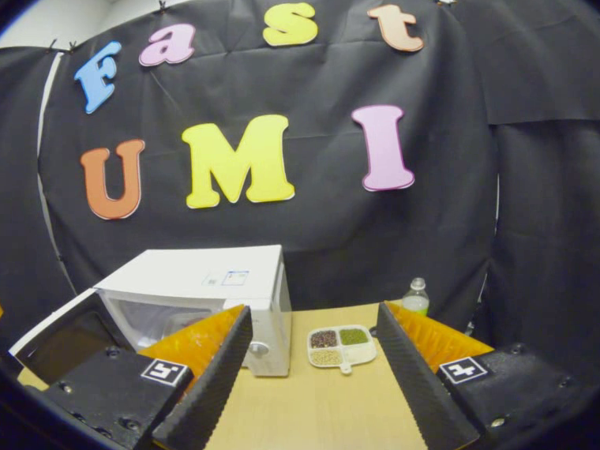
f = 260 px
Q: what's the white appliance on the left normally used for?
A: It's normally used for heating food.
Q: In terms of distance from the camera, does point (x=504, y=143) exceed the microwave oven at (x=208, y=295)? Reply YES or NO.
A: YES
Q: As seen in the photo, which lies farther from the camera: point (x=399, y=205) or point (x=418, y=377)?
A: point (x=399, y=205)
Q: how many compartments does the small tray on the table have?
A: Four compartments.
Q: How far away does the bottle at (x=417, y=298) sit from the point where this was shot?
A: 17.7 inches
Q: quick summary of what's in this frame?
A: A two-fingered gripper faces a table with a white microwave, a divided tray of grains and a bottle, in front of a black curtain with colorful letters on it.
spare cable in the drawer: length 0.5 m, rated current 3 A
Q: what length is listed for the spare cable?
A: The spare cable is listed as 0.5 m long.
